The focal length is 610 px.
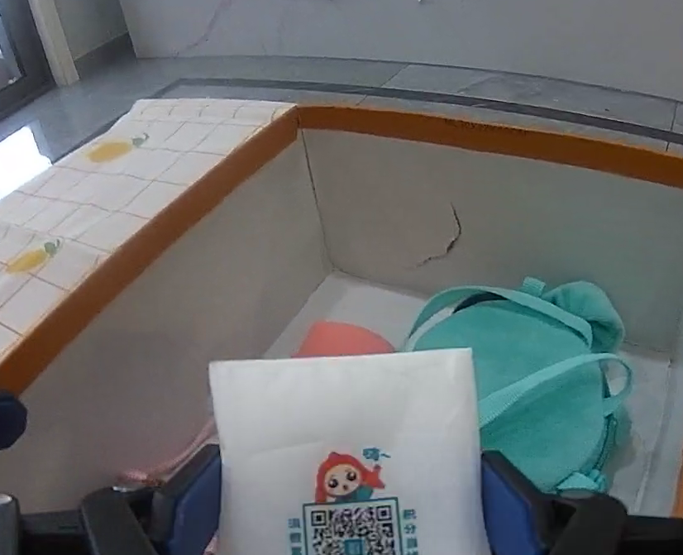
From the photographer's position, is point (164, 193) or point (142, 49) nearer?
point (164, 193)

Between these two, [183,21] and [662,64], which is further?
[183,21]

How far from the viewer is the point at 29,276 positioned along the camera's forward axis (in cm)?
43.9

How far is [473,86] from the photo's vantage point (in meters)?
1.57

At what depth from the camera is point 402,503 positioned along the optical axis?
4.52 inches

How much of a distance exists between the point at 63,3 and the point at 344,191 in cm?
241.6

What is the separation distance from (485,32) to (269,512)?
5.479 feet

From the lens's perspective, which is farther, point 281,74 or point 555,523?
point 281,74

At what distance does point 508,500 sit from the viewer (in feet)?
0.34

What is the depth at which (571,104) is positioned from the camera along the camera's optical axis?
1.43 metres

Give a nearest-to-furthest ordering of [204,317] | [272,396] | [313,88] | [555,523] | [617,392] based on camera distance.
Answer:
1. [555,523]
2. [272,396]
3. [617,392]
4. [204,317]
5. [313,88]

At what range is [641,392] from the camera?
0.879 ft

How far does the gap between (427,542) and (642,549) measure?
47mm

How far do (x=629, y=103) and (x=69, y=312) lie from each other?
1.51 metres

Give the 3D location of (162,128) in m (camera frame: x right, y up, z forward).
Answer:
(-0.183, 0.154, 0.608)

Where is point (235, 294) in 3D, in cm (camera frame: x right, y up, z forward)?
(-5.2, -0.8, 29.9)

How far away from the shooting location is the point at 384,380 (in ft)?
0.41

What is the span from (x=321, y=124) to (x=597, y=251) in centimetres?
15.0

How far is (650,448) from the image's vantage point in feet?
0.80

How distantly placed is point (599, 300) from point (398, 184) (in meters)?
0.12

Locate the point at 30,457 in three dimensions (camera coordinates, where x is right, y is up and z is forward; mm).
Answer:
(-118, -66, 206)

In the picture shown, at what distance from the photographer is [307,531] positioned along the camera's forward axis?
0.11 metres

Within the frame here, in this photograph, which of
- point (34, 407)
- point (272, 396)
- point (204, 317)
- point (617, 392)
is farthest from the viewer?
point (204, 317)
